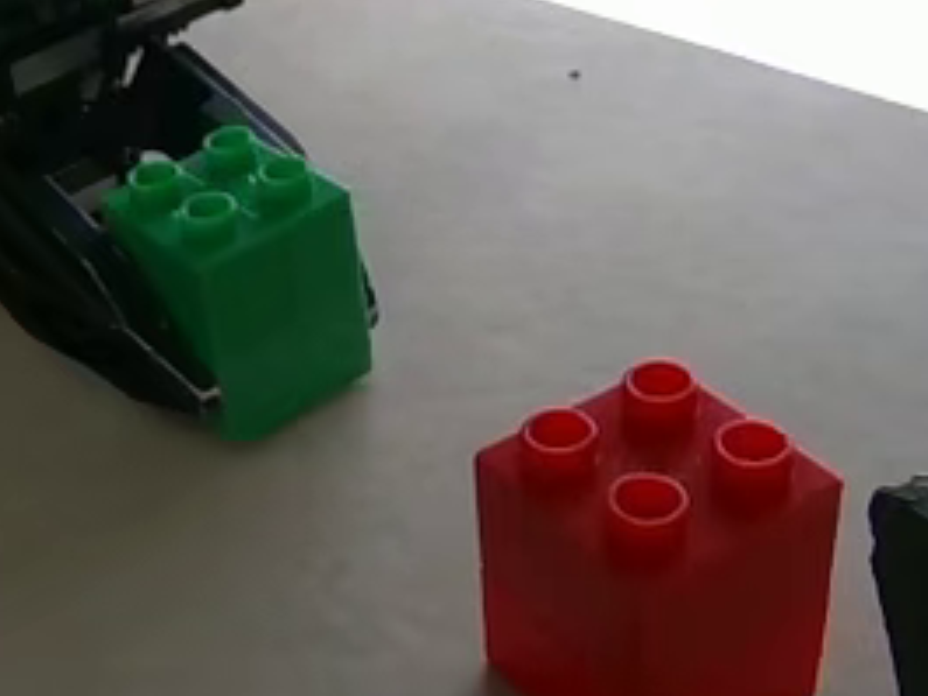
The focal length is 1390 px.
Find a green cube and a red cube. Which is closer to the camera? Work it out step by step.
Green cube: at (239, 236), depth ≈ 22.7 cm
Red cube: at (660, 533), depth ≈ 15.0 cm
Comparison: 15.0 < 22.7
Closer: red cube
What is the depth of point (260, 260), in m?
0.227
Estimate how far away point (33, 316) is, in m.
0.256
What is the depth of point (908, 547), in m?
0.094
